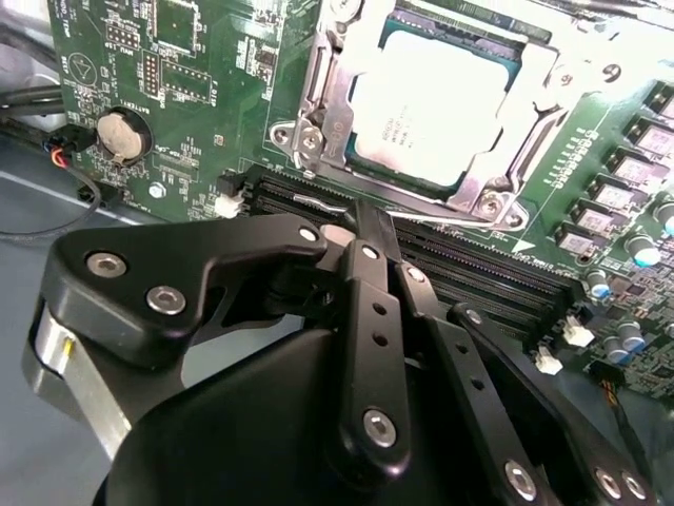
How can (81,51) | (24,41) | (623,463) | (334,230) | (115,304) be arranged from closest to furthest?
(115,304) → (623,463) → (334,230) → (81,51) → (24,41)

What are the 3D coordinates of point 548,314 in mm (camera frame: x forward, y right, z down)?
(174, 89, 27)

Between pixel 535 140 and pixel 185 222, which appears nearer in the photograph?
pixel 185 222

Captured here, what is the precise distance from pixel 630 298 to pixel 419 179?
10.0 centimetres

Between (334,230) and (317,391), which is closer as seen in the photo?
(317,391)

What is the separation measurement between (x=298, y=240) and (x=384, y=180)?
0.061 meters

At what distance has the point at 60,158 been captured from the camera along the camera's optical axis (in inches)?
6.57

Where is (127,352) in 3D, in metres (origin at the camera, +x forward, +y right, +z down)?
(0.070, -0.035, 0.017)

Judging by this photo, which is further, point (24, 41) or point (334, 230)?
point (24, 41)

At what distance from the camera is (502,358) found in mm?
110

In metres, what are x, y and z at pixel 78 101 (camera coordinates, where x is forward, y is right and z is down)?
(0.174, -0.109, -0.062)

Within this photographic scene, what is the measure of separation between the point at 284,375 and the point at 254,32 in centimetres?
11.8

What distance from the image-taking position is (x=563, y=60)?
121mm

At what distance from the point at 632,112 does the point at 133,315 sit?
149 mm

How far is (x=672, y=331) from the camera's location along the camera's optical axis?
0.555 feet

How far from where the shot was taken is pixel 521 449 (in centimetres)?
7.3

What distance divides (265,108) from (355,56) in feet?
0.136

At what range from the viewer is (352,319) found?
0.285 feet

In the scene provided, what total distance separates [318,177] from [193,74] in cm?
6.0

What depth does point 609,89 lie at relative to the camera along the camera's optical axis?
0.126 meters

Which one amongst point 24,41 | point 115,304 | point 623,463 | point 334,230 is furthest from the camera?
point 24,41

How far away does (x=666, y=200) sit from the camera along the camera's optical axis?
0.462 ft

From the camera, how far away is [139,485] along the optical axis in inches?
1.97
